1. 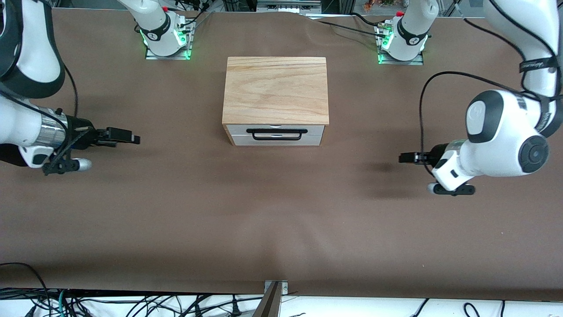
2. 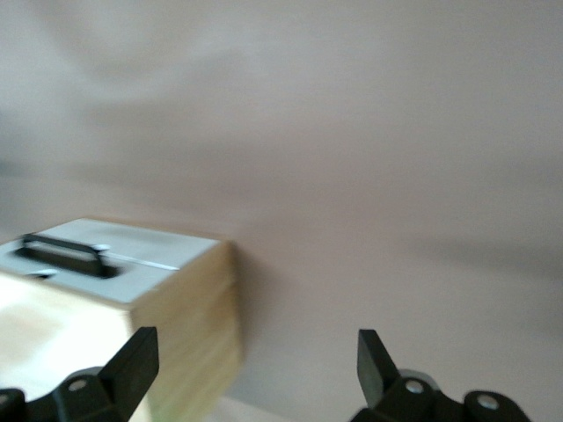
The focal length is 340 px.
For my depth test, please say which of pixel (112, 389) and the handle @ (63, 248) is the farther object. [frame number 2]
the handle @ (63, 248)

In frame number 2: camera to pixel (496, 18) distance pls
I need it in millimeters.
320 millimeters

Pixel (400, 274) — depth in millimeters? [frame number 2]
439 millimeters

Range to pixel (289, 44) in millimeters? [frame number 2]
407 millimeters

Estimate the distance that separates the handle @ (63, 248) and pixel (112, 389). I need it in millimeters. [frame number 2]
434 millimeters

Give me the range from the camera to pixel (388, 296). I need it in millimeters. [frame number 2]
455 millimeters

